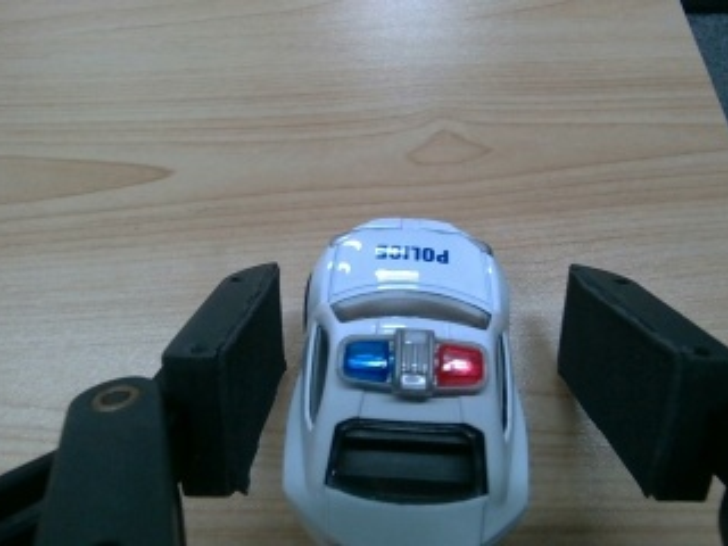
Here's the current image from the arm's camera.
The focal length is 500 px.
Q1. Depth estimate for point 51,390, please. In cm, please. Format: JSON
A1. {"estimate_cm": 11.0}

Q2. is point 403,376 closer than 20 centimetres to the camera
Format: JSON
A2. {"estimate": true}

Q3. Distance, point 319,344 to point 51,390? In cm, please. Format: JSON
A3. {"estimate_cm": 6.7}

